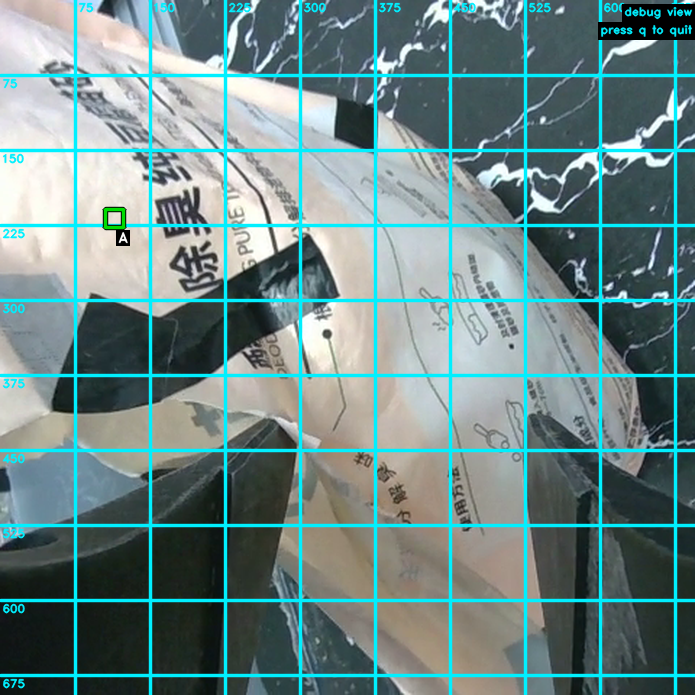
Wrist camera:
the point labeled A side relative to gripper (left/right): left
